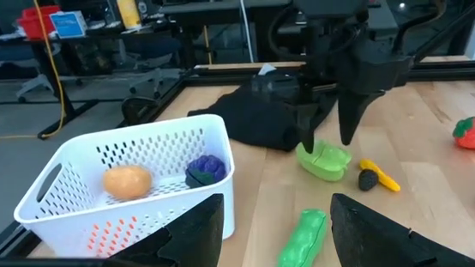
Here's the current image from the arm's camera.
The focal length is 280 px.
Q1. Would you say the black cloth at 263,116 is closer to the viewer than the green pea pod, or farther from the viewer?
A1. farther

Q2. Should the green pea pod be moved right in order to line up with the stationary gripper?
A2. no

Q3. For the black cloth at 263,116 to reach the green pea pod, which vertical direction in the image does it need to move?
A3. down

